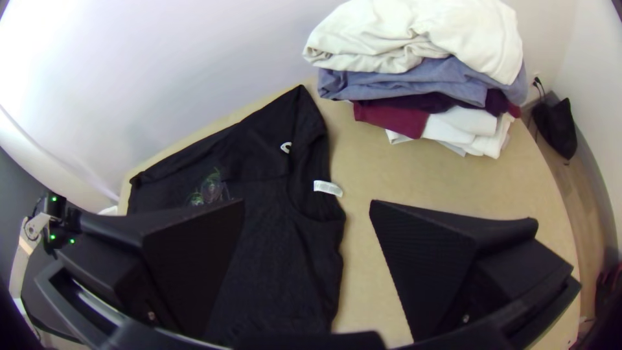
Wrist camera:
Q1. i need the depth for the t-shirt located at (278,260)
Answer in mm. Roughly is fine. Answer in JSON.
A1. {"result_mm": 315}

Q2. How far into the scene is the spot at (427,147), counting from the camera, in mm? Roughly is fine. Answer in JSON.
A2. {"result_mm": 323}

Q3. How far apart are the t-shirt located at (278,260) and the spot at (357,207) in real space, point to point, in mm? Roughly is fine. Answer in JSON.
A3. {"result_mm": 148}

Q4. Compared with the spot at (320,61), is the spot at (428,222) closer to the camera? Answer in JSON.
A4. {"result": true}

